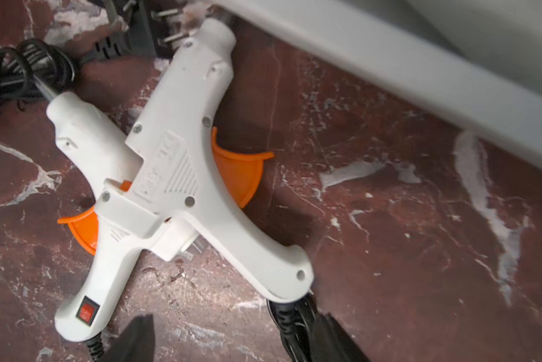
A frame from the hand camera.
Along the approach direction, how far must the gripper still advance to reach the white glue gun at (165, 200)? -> 5.0 cm
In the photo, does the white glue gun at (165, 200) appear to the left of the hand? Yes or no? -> yes
